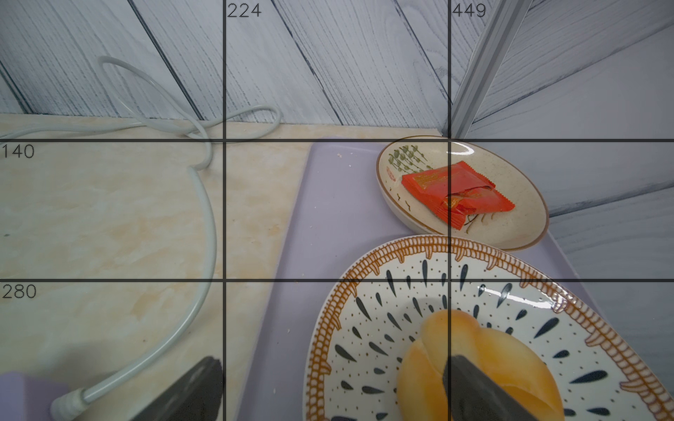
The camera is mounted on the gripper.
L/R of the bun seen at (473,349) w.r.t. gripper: right
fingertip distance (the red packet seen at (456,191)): 21.1 centimeters
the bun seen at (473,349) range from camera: 12.9 centimeters
